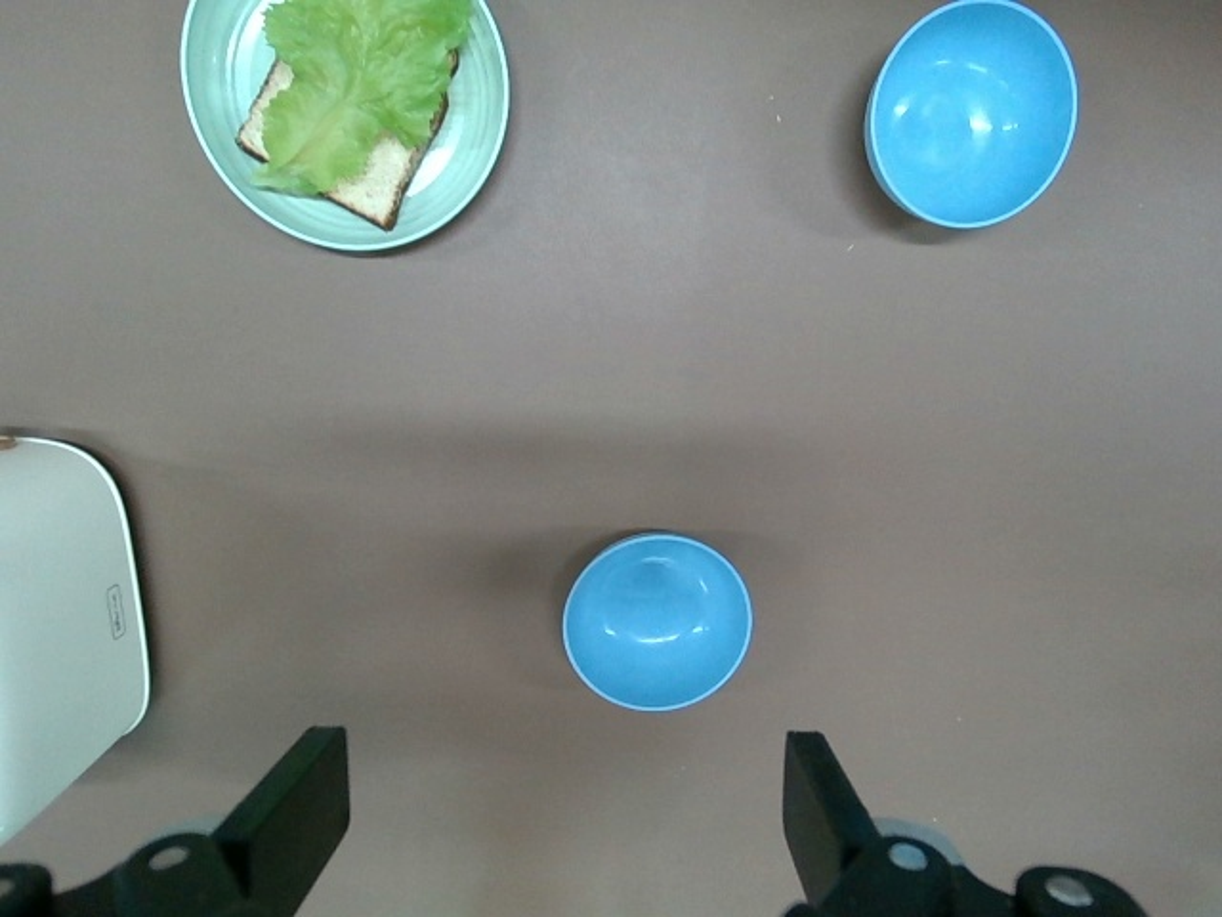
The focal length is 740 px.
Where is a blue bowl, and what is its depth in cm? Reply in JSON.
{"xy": [659, 623], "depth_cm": 56.7}
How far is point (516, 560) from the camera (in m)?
0.557
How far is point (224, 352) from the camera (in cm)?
50.6
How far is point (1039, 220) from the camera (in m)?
0.520
